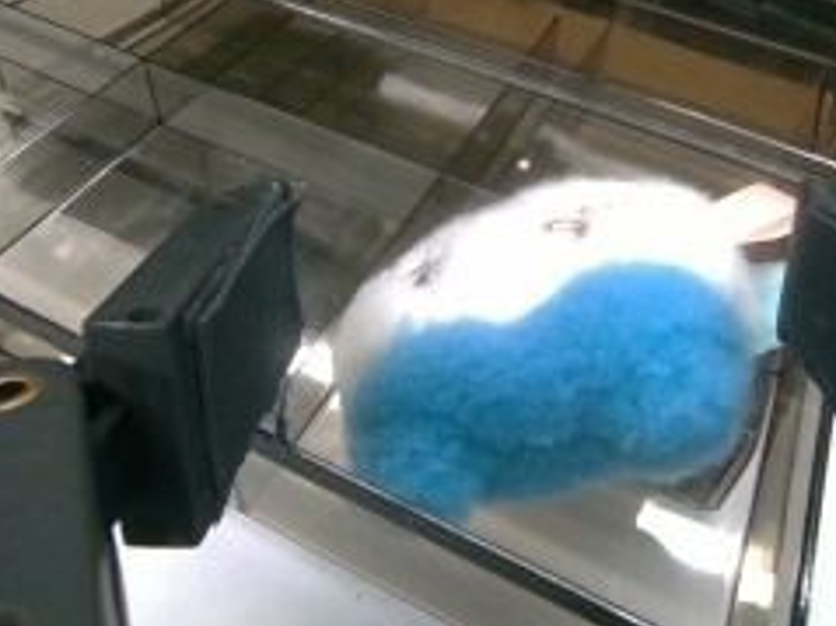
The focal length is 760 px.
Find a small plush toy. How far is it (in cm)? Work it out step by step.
Position in the image: (550, 340)
Opposite edges: (541, 188), (599, 479)
Size in the image = sqrt((599 - 541)^2 + (479 - 188)^2) = 297 px
Actual size ≈ 3.9 cm
Depth = focal length * actual size / size in the image = 760 * 3.9 / 297 = 10.0 cm
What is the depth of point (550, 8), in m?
0.252
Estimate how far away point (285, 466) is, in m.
0.087
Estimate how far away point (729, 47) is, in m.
0.234
